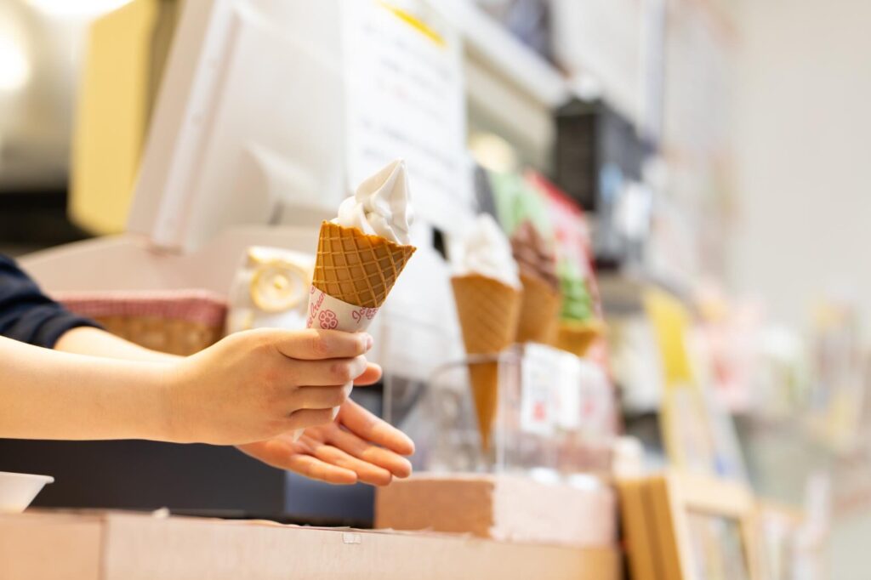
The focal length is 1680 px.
Guess how far the display ice cream model at (486,311) is from the lens. Answer in cm. Return JSON.
Answer:
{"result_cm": 155}
What is the Euclidean distance between the white soft serve swirl at (381,205) and the display ice cream model at (486,311)? Answer in cm. Return JSON.
Answer:
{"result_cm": 48}
Depth reading at the pink cloth lining basket at (155,316)? Answer in cm. Return JSON.
Answer:
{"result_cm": 144}
So how far away from us is the white soft serve swirl at (381,205) in this picture? Answer in cm. Return JSON.
Answer:
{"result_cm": 109}
Estimate the camera's range to the point at (304,163). Answer in cm. Return JSON.
Answer:
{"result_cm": 156}
checking depth order, the point at (344,64) or the point at (150,389) nearer the camera? Return JSON.
Answer:
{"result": "point at (150,389)"}
